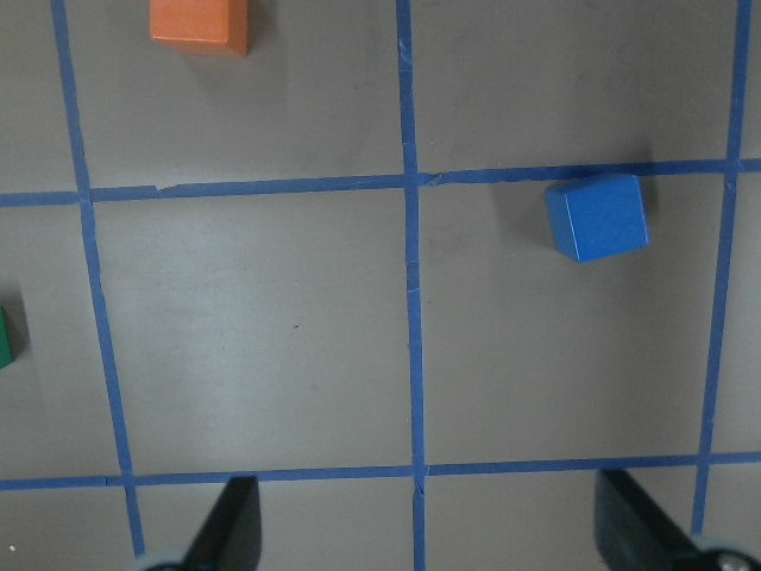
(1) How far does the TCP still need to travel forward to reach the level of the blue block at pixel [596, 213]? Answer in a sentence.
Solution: In the pointing direction, the distance still to close between the jaws and the blue block at pixel [596, 213] is 21.3 centimeters.
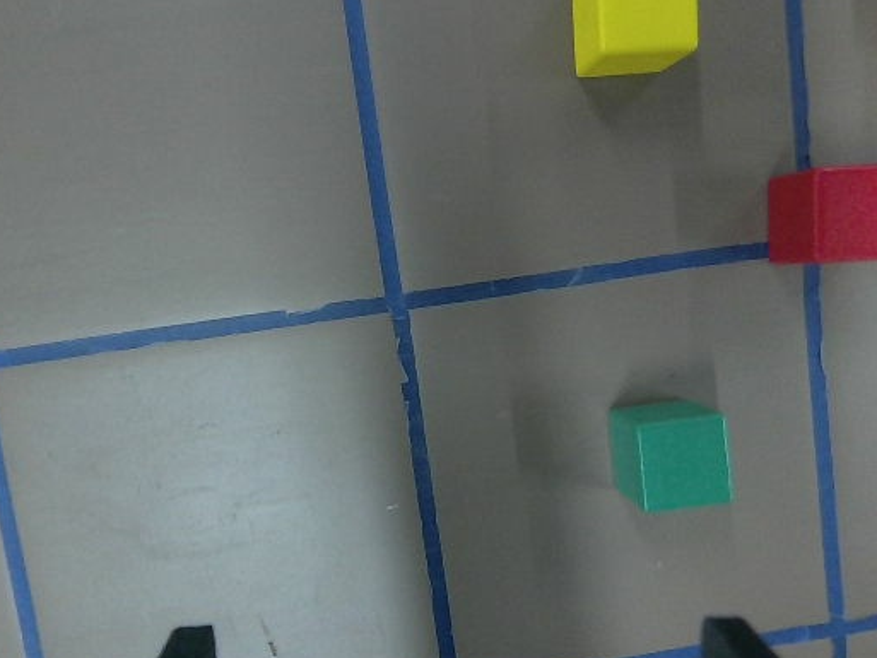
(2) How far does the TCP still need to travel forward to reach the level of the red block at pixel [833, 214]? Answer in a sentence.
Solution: In the pointing direction, the distance still to close between the jaws and the red block at pixel [833, 214] is 26.0 centimeters.
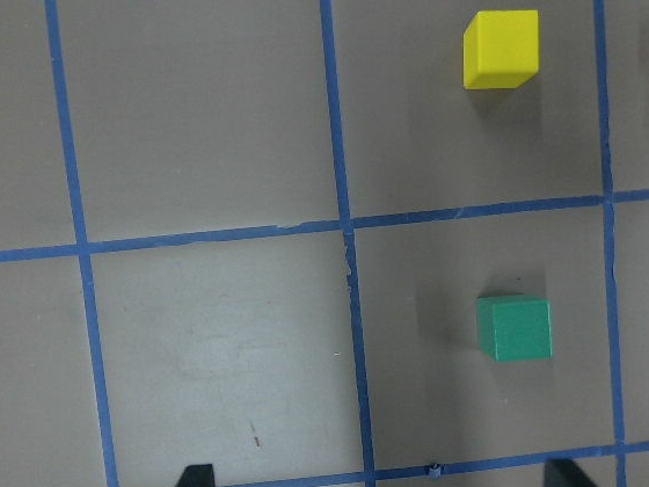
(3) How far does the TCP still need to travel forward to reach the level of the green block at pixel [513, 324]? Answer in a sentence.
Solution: In the pointing direction, the distance still to close between the jaws and the green block at pixel [513, 324] is 28.9 centimeters.
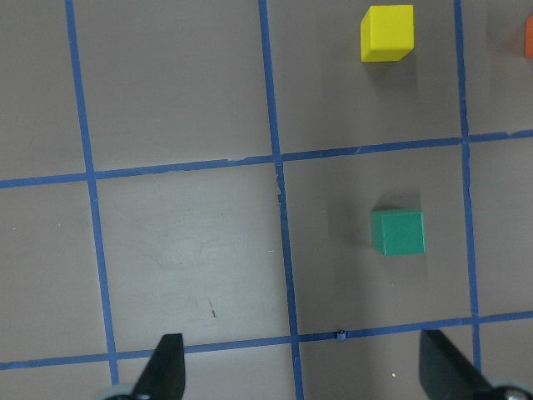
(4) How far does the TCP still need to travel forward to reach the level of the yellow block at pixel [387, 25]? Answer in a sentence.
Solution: In the pointing direction, the distance still to close between the jaws and the yellow block at pixel [387, 25] is 30.0 centimeters.
